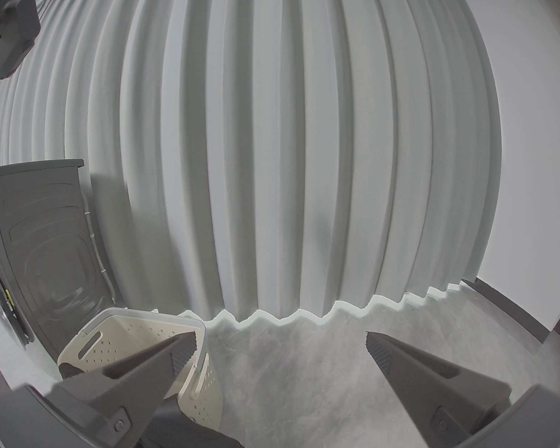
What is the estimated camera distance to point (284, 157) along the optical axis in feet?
2.21

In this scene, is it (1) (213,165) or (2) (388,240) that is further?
(2) (388,240)

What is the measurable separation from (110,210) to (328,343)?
1150mm

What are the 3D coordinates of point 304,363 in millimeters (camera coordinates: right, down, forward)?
(102, 551, 617)

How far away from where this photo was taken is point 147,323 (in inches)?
16.58

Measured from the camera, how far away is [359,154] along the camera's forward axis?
74.3cm

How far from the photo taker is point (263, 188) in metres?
0.73

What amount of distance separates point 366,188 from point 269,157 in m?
0.43

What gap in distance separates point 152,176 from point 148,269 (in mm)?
414

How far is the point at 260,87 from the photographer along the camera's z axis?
638 millimetres

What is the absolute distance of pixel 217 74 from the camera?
577mm

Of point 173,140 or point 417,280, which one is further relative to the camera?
point 417,280

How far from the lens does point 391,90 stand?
610 millimetres

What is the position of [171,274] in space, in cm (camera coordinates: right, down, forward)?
(-52.4, 23.5, 79.2)

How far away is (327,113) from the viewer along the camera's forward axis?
2.123 feet

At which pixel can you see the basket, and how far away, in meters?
(120, 338), 0.409 meters

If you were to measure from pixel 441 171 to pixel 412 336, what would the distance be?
823 mm

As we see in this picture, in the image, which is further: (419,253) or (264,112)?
(419,253)
